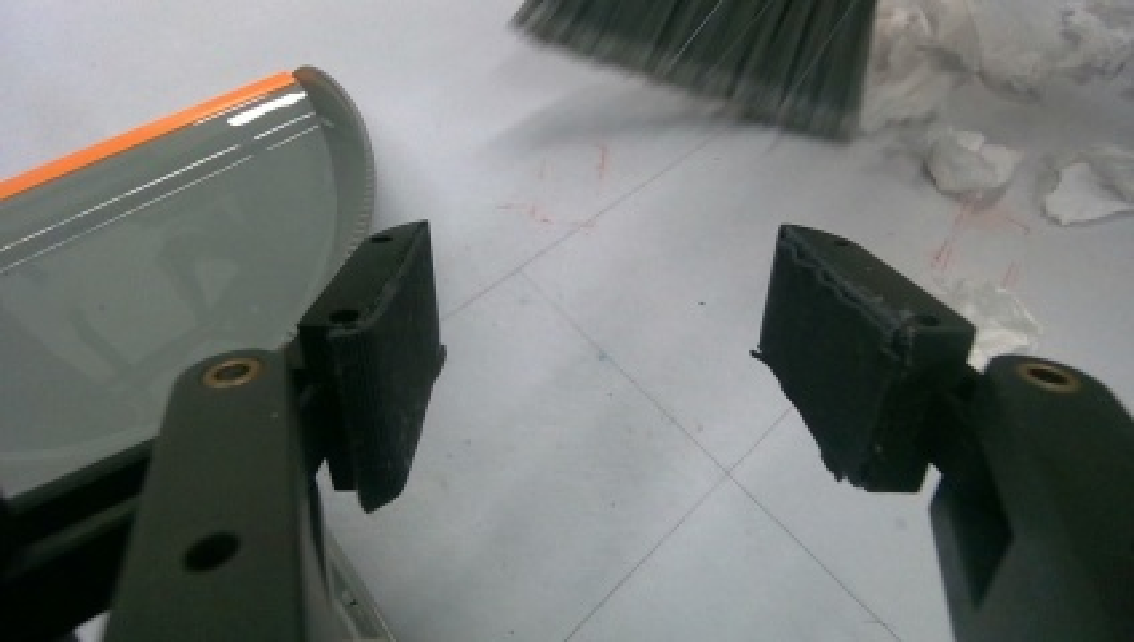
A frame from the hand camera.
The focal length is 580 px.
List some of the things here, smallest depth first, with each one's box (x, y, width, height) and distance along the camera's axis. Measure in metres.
- crumpled white paper: [944, 281, 96, 88]; 0.192 m
- gray dustpan: [0, 67, 374, 431]; 0.194 m
- black broom: [514, 0, 361, 139]; 0.220 m
- crumpled white paper: [925, 128, 97, 67]; 0.221 m
- crumpled white paper: [1043, 144, 91, 81]; 0.227 m
- crumpled white paper: [859, 0, 120, 131]; 0.270 m

